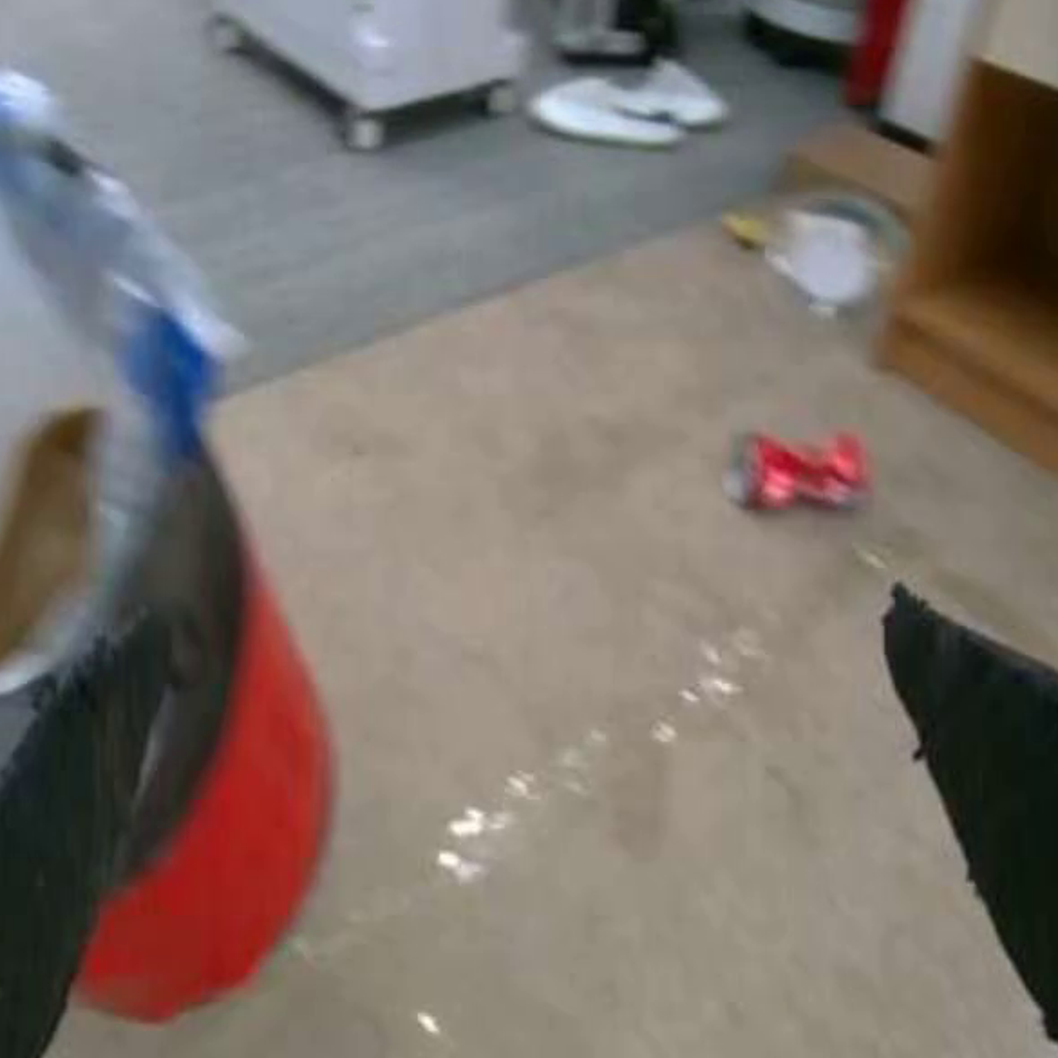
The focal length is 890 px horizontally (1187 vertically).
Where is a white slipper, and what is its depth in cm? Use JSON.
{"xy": [675, 94], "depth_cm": 160.3}
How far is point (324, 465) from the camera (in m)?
0.93
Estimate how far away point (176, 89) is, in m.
1.60
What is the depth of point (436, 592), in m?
0.81
